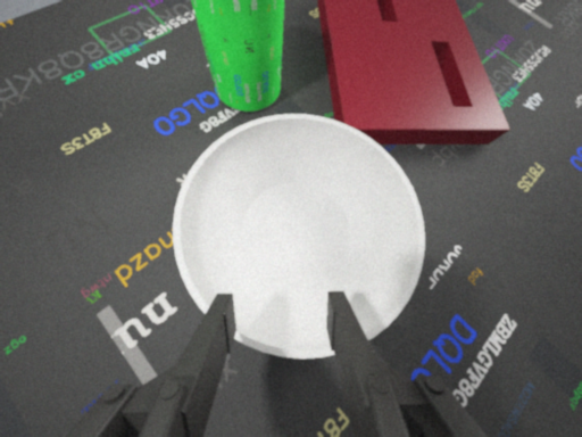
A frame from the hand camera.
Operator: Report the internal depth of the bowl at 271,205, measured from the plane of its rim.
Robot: About 4 cm.
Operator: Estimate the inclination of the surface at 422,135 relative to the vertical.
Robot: About 0 degrees.
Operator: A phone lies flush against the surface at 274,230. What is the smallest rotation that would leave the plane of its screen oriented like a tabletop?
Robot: About 0 degrees.
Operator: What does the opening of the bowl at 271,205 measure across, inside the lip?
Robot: About 16 cm.
